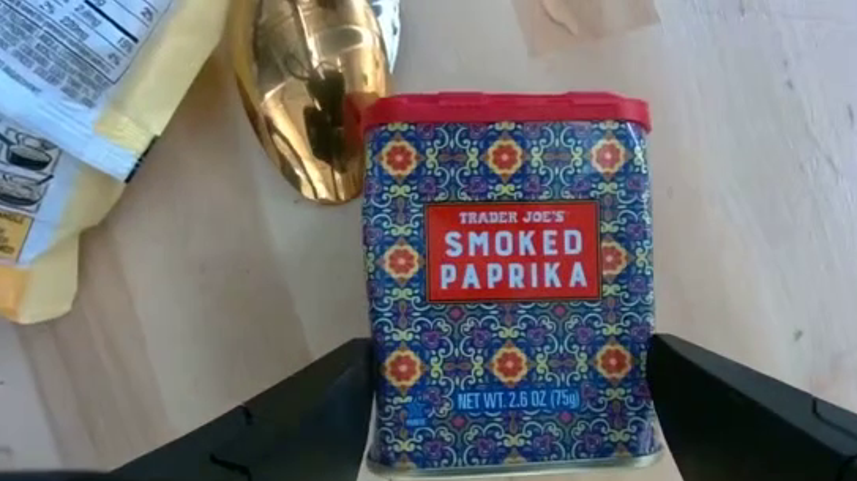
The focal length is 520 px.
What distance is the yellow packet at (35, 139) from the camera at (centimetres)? Looks like 11.1 centimetres.
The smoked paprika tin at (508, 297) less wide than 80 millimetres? yes
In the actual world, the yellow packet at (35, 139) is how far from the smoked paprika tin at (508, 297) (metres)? They're about 0.108 metres apart.
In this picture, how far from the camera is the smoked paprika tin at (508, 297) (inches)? 3.9 inches.
